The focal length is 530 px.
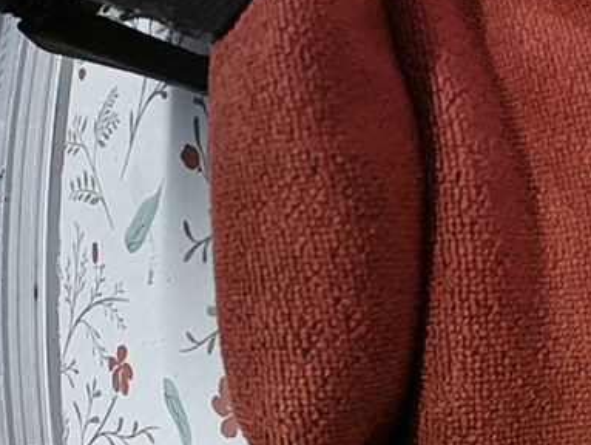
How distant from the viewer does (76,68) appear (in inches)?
9.22

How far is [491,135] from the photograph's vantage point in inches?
3.46

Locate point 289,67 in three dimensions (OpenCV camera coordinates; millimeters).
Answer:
(-1, -25, 83)

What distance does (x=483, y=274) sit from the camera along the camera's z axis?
0.083m

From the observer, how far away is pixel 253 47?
0.087m

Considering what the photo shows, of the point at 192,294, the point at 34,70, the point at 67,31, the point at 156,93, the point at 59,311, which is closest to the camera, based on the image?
the point at 67,31

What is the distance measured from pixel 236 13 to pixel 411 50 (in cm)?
3.4

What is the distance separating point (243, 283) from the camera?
8.6cm

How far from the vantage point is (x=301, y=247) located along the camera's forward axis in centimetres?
8.1

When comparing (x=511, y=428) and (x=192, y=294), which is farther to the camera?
(x=192, y=294)

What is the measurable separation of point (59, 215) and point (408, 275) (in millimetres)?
197

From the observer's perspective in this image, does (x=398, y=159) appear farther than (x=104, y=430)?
No

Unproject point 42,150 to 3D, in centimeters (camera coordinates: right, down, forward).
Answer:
(-13.2, -3.6, 25.2)

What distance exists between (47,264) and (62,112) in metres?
0.075

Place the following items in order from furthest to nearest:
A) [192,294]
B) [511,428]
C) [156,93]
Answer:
[156,93] → [192,294] → [511,428]

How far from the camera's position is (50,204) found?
0.239 metres

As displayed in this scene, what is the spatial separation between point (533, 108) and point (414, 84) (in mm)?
23

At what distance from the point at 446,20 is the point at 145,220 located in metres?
0.125

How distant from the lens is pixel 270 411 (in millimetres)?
78

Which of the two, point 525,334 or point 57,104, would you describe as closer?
point 525,334

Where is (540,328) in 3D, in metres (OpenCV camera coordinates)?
(0.042, 0.018, 0.082)

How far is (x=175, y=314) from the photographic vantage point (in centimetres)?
16.5

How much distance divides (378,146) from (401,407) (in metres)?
0.044
